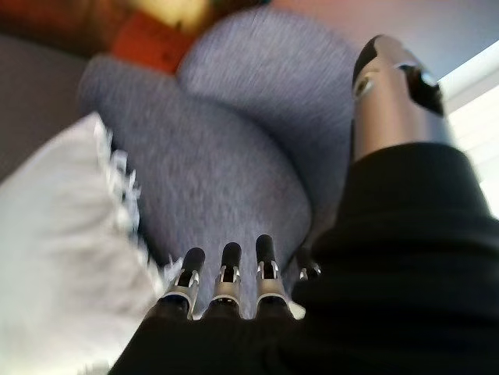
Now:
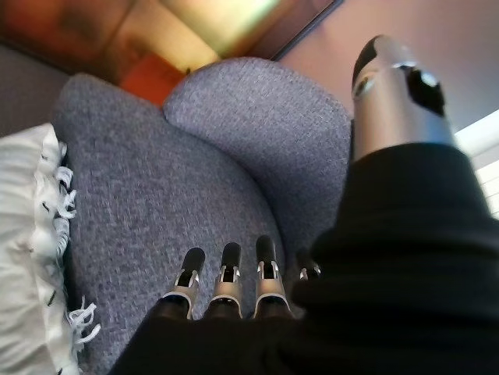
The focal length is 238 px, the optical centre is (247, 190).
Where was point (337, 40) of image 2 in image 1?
out of view
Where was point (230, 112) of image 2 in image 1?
[244, 71]
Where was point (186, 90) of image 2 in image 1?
[200, 54]
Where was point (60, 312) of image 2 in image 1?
[155, 268]
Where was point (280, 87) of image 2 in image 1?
[291, 36]
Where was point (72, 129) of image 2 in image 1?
[113, 114]
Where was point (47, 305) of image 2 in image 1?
[148, 267]
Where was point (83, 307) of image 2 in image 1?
[172, 262]
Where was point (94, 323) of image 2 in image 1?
hidden
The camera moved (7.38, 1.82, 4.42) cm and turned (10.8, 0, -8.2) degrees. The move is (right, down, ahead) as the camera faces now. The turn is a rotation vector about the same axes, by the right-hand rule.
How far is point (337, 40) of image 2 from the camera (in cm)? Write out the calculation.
Match in image 1: out of view, so can't triangulate
Depth ~ 100.6 cm
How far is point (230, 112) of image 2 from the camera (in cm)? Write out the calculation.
Match in image 1: (244, 71)
Lens distortion: small
Corrected for the turn = (244, 71) rotated by (-10.8, 0, 8.2) degrees = (257, 123)
Disparity in x = 257 - 230 = 27 px
Pixels from centre = 257 - 247 = 10 px
Depth = (focal length * move right - pixels from centre * move ahead) / disparity = (238 * 7.38 - 10 * 4.42) / 27 = (1756.44 - 44.2) / 27 = 1712.24 / 27 = 63.4 cm
